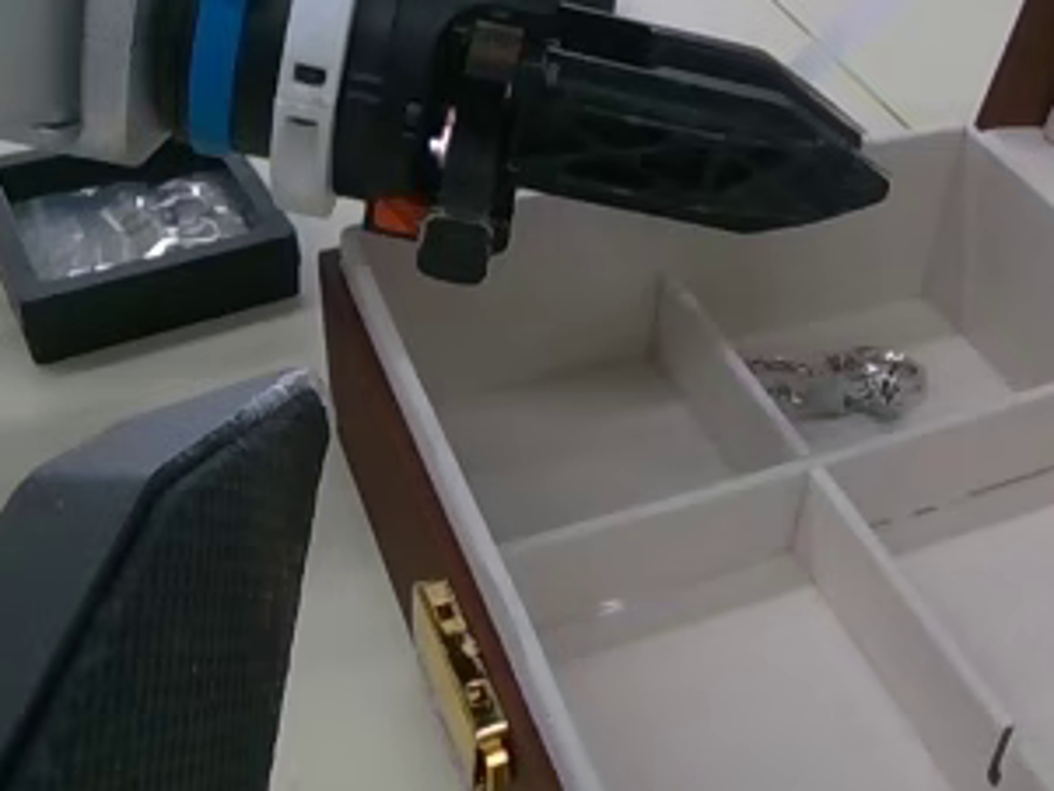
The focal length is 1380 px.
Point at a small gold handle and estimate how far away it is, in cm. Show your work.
Position in the image: (453, 656)
Endpoints: (421, 582), (500, 788)
Apparent span = √((500 − 421)² + (788 − 582)²) = 221 px
Real span ≈ 3.7 cm
Distance from the camera = focal length × real span ÷ apparent span = 1380 × 3.7 ÷ 221 = 23.1 cm
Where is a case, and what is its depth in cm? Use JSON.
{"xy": [912, 768], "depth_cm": 26.2}
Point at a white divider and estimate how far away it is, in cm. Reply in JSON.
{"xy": [754, 435], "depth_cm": 31.1}
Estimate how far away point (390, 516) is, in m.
0.28
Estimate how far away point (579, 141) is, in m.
0.26
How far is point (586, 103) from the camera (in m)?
0.26
